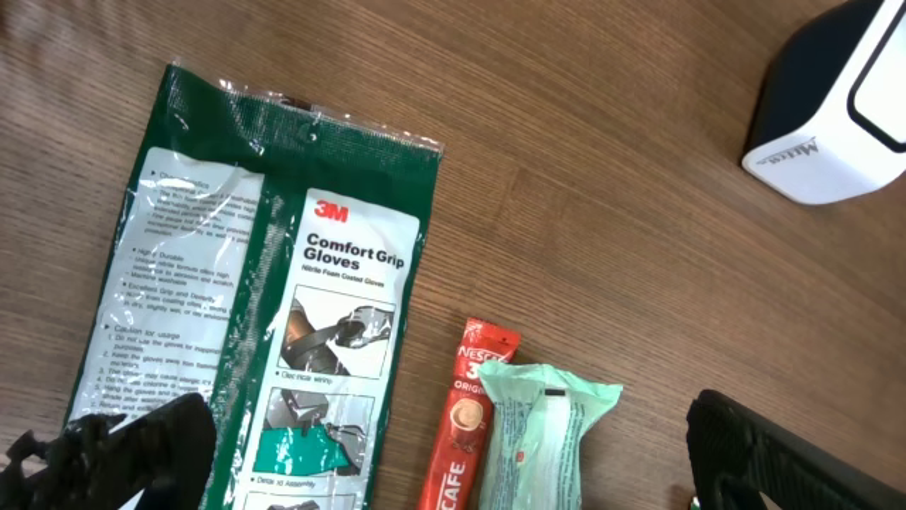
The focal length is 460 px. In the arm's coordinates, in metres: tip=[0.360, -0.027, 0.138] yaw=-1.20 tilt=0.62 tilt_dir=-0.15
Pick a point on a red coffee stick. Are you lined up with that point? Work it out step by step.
Red coffee stick: pixel (489, 340)
Where the gripper would land, going straight down: (358, 345)
Offset right in the image ≈ 0.072 m
Offset up in the image ≈ 0.000 m
Image right, in the arm's axes = (cos(yaw), sin(yaw)) = (cos(-1.20), sin(-1.20)) = (0.362, -0.932)
Image up, in the arm's axes = (-sin(yaw), cos(yaw)) = (0.932, 0.362)
Move = offset right * image right + offset up * image up = 0.072 * (0.362, -0.932) + 0.000 * (0.932, 0.362) = (0.026, -0.067) m
Goal = tip + move = (0.360, -0.027) + (0.026, -0.067) = (0.386, -0.094) m
Length of the move = sqrt(0.026^2 + (-0.067)^2) = 0.072 m
Lined up (within 0.02 m)? 0.072 >= 0.02, so no
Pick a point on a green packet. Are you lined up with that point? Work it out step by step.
Green packet: pixel (272, 227)
Where the gripper would land, going straight down: (358, 345)
Offset right in the image ≈ -0.041 m
Offset up in the image ≈ 0.056 m
Image right, in the arm's axes = (cos(yaw), sin(yaw)) = (cos(-1.20), sin(-1.20)) = (0.362, -0.932)
Image up, in the arm's axes = (-sin(yaw), cos(yaw)) = (0.932, 0.362)
Move = offset right * image right + offset up * image up = -0.041 * (0.362, -0.932) + 0.056 * (0.932, 0.362) = (0.037, 0.058) m
Goal = tip + move = (0.360, -0.027) + (0.037, 0.058) = (0.397, 0.031) m
Length of the move = sqrt(0.037^2 + 0.058^2) = 0.069 m
Lined up (within 0.02 m)? 0.069 >= 0.02, so no
